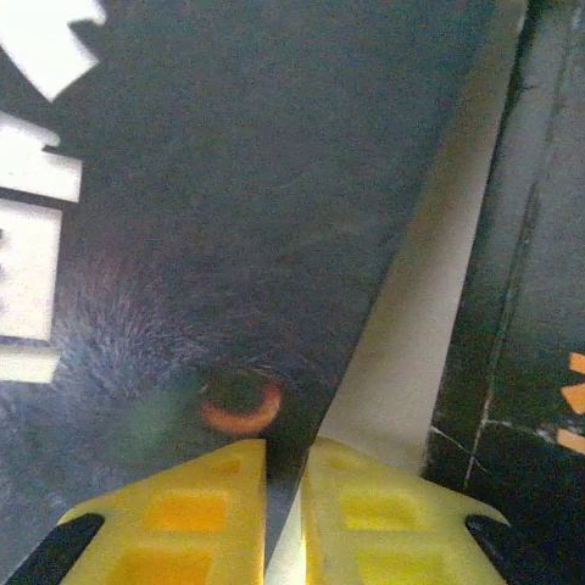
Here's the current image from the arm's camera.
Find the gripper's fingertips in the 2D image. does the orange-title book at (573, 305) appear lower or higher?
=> higher
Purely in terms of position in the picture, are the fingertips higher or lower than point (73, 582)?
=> higher
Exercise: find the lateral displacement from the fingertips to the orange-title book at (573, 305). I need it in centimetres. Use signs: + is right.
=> 3.7
